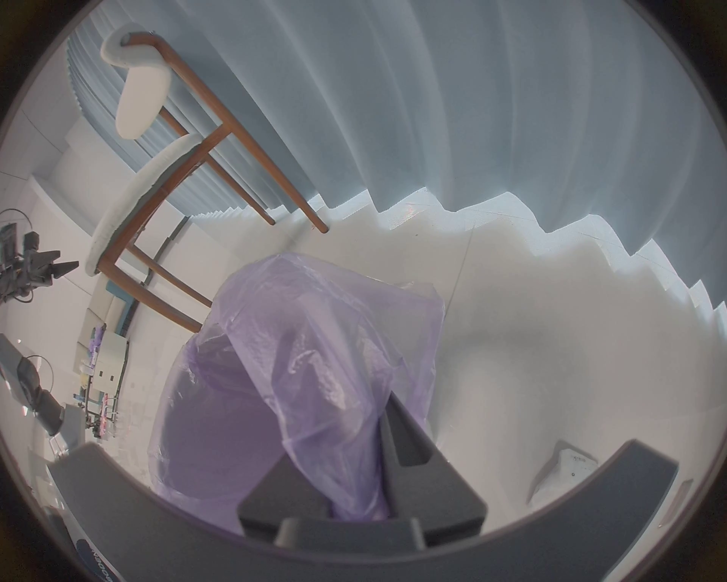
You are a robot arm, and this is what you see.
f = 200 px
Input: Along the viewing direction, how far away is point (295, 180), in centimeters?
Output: 58.5 cm.
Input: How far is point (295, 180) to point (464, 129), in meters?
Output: 0.533 m.
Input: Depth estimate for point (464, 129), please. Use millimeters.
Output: 235 mm.
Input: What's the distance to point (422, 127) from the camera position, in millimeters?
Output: 293 mm.
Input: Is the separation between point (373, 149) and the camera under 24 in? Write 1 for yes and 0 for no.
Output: 1
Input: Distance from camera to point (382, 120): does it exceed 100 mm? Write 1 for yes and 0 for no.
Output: 1
